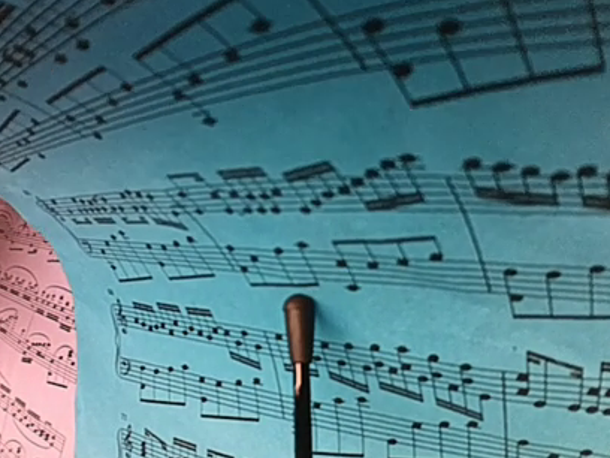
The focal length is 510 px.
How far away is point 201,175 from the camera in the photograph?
0.083 meters

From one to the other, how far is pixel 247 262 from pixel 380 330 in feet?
0.091

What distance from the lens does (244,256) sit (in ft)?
0.309

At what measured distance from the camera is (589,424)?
7.4 centimetres

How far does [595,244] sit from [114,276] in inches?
4.43

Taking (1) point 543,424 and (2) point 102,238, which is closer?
(1) point 543,424

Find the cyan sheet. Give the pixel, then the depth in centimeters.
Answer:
(485, 201), 6.6 centimeters

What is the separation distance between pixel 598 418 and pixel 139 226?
0.316 feet

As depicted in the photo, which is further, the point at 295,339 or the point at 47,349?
the point at 47,349

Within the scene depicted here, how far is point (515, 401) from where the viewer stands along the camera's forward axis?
8.1cm

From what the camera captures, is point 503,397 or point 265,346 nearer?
point 503,397

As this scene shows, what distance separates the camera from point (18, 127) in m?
0.088

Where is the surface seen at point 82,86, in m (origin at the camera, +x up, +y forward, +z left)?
(0.023, 0.074, 0.035)

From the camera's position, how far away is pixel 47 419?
6.58 inches

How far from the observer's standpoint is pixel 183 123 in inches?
2.95

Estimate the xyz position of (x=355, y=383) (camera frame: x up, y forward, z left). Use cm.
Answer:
(-3.0, 9.6, -1.0)

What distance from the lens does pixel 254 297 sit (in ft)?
0.334
